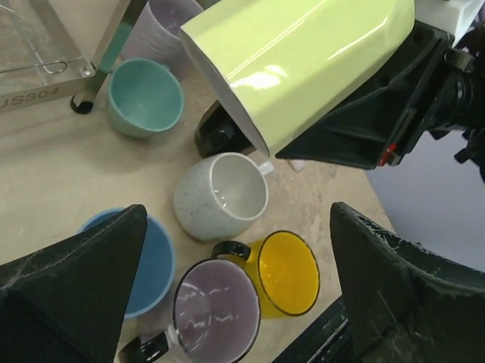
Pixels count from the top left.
A person stands in front of the camera, facing it. Which of their hands, left or right, is nearer to the blue cup at pixel (156, 267)? right
Which side of the image centre is crowded by the blue cup at pixel (156, 267), right or left? left
